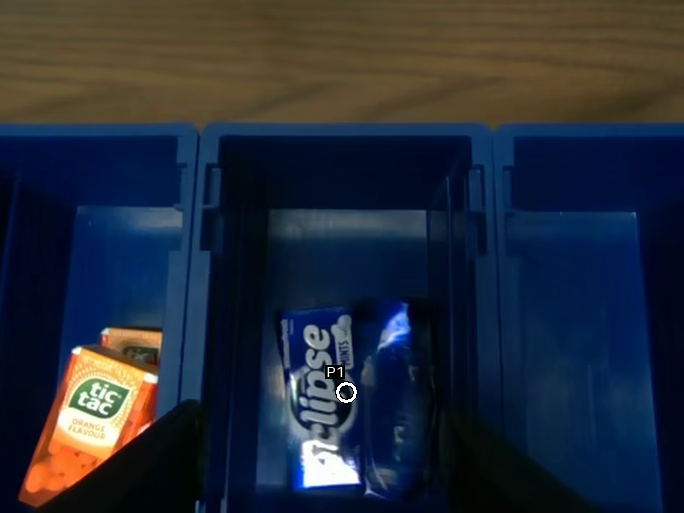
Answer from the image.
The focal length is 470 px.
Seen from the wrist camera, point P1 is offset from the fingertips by 0.6 cm to the right.
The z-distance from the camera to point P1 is 19.3 cm.
